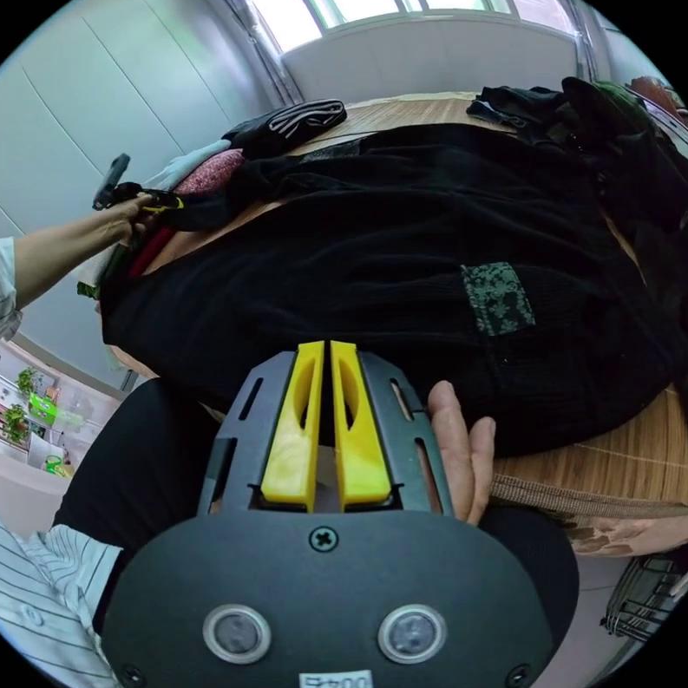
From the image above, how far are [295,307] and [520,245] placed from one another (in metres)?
0.278

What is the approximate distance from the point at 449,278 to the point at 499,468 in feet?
0.610

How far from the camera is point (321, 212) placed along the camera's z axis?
35.5cm

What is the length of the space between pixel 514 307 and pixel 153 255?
3.276 feet

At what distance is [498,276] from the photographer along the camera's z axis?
0.219 meters

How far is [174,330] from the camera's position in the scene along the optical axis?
0.355 m

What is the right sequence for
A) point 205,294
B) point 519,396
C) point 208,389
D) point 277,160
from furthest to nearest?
point 277,160 → point 205,294 → point 208,389 → point 519,396

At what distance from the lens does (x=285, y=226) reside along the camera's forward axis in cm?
38.2

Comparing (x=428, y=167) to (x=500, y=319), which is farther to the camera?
(x=428, y=167)

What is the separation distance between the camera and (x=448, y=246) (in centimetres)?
26.0

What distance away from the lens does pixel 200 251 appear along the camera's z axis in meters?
0.478

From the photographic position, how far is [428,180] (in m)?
0.353

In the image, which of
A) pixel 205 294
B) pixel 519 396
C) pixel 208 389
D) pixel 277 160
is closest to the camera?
pixel 519 396

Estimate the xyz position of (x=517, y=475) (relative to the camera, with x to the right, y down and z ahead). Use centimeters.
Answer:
(13.6, 9.9, 14.3)

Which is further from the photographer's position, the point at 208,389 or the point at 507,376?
the point at 208,389

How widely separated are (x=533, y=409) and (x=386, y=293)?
0.567 ft

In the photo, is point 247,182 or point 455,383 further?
point 247,182

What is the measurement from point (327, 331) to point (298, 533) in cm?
21.2

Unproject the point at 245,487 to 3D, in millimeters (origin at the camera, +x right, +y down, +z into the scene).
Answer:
(-27, 39, 56)

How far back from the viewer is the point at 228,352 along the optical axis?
0.286 m

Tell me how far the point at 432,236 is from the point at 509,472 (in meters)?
0.261

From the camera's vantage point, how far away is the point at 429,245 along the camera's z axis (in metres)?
0.269

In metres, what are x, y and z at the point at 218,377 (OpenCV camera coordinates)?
(-0.154, 0.040, 0.271)
